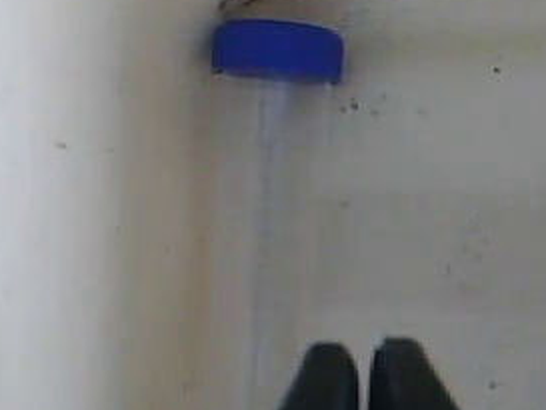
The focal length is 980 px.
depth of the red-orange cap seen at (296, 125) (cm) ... Can't see any red-orange cap.
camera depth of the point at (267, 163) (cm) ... 27.4
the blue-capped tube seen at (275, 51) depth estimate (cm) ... 24.8
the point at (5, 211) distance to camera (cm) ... 18.9
